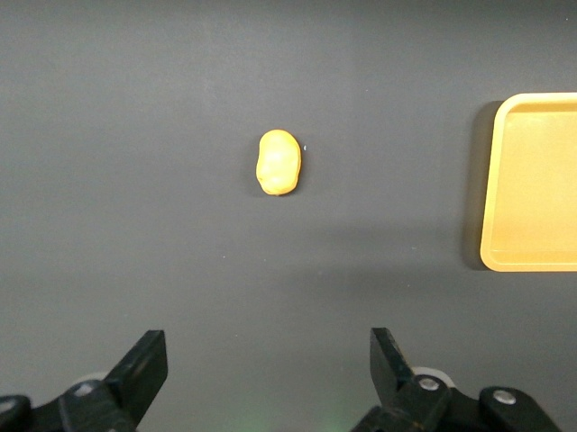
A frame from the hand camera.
Query: Suppose a sheet of paper hides the photo's right half. Would most of the tray at <532, 180> be hidden?
Result: Yes.
Query: Would the tray at <532, 180> be left of centre in a horizontally flipped copy of this image?
Result: Yes.
